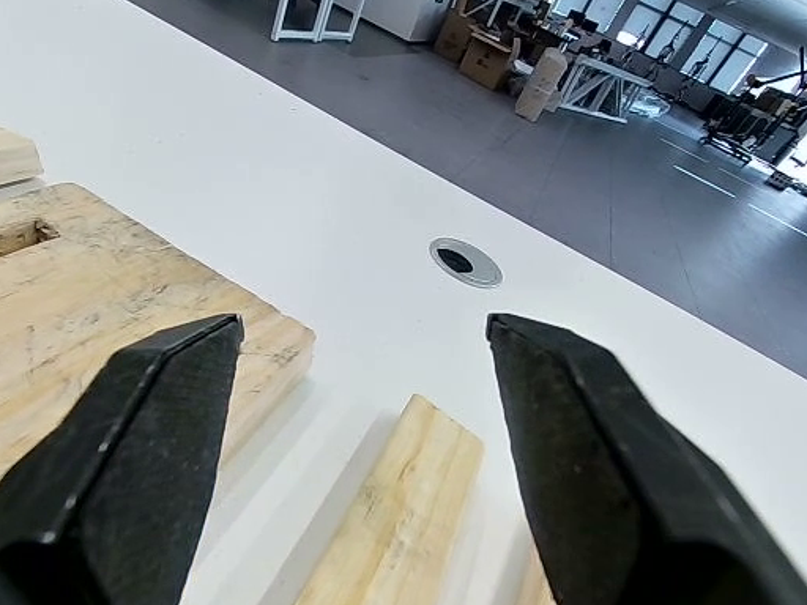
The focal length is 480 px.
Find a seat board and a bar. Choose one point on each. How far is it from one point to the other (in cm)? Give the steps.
Seat board: at (29, 317), depth ≈ 15.8 cm
Bar: at (390, 523), depth ≈ 15.1 cm
Offset across the image ≈ 13.5 cm
Depth offset = 15.8 − 15.1 = 0.7 cm
Total distance = √(offset across the image² + depth offset²) = √(13.5² + 0.7²) = 13.5 cm
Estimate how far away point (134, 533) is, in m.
0.06
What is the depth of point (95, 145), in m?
0.30
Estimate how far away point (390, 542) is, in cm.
14.7
